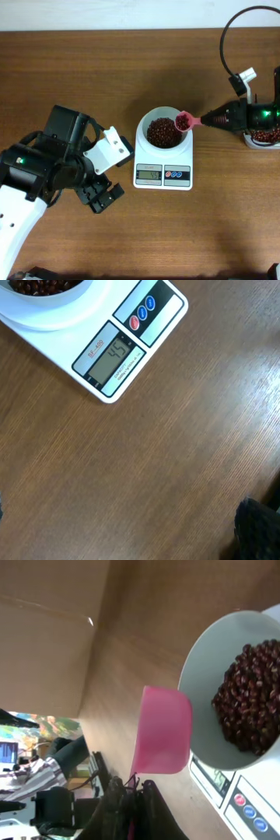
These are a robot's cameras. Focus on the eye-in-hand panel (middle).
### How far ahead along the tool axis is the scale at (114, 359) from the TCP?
About 21.3 centimeters along the axis.

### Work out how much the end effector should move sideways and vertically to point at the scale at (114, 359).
That's 0.8 centimeters to the left and 1.0 centimeters up.

